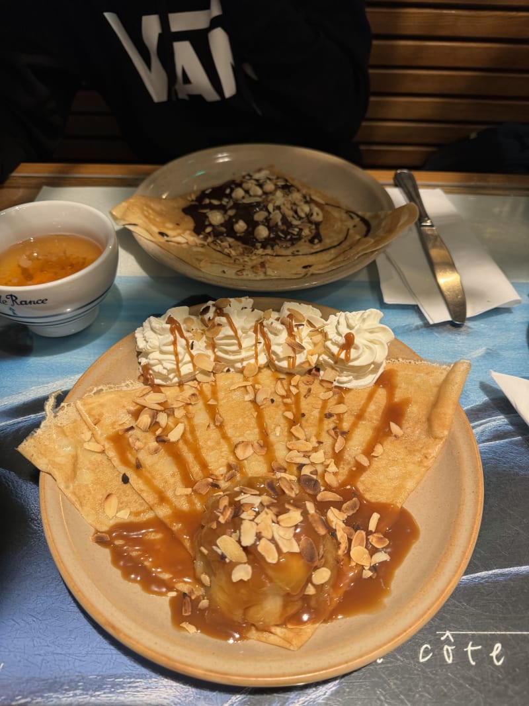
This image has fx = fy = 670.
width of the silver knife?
0.018 m
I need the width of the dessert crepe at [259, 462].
0.252 m
